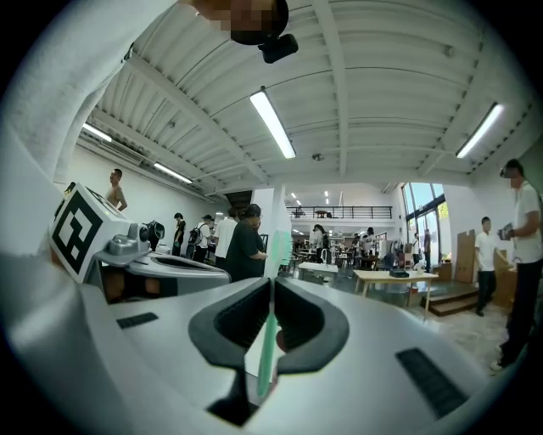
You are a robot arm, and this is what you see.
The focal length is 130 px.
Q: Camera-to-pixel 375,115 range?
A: 1.09 meters
